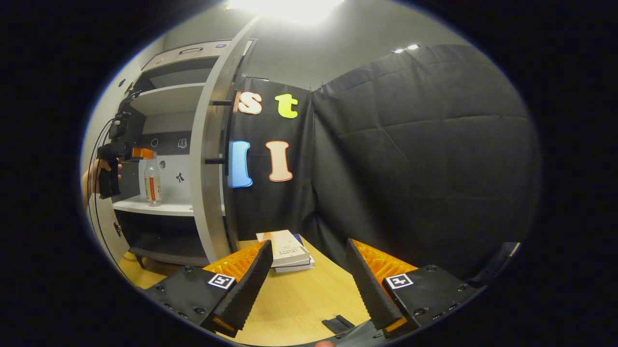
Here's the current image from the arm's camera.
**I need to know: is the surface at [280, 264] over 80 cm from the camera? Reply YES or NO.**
NO

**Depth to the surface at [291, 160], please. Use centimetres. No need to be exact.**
107 cm

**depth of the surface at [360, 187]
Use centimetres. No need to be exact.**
81 cm

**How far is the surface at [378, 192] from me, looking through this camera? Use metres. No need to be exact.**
0.72 m

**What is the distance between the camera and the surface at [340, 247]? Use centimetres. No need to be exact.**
89 cm

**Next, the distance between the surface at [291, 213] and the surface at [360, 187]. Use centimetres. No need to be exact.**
53 cm

